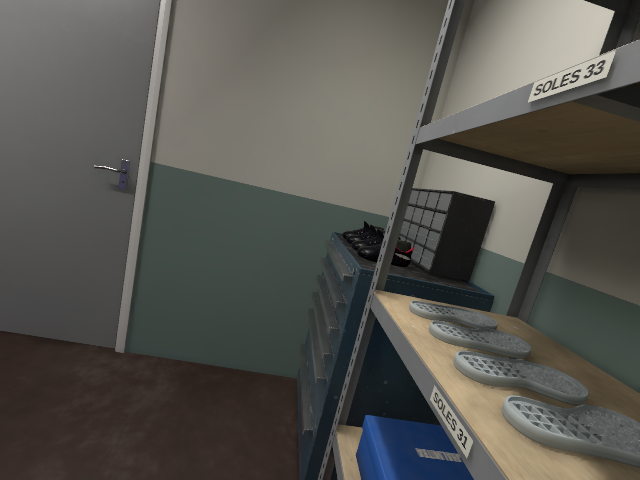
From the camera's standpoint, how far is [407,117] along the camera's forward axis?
5.551ft

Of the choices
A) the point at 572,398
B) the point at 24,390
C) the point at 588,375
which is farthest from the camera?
the point at 24,390

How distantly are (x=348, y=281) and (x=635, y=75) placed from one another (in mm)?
853

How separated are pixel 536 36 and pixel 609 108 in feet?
3.316

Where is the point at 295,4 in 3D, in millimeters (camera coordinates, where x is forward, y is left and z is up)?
(1542, 121, 1164)

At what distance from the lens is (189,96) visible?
5.184ft

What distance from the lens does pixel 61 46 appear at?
149.2 centimetres

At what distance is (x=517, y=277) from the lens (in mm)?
938

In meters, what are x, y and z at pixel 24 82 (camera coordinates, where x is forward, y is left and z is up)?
(1.508, 1.429, 0.762)

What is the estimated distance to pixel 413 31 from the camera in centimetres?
161.2

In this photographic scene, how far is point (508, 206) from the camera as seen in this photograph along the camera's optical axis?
40.95 inches

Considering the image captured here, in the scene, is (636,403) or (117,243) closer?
(636,403)

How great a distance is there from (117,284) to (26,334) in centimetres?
58.7

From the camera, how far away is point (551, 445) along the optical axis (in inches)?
14.44

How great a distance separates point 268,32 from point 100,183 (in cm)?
115.7

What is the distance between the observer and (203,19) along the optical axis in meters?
1.520

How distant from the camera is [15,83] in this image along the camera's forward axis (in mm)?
1506

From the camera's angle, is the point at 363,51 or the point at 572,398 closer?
the point at 572,398

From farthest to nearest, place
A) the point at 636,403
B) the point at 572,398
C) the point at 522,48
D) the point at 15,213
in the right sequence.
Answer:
the point at 15,213
the point at 522,48
the point at 636,403
the point at 572,398

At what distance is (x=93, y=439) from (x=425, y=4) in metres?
2.493

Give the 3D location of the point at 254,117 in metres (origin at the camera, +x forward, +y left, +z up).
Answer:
(1.626, 0.341, 0.639)

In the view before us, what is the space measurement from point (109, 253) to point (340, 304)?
136.6 centimetres
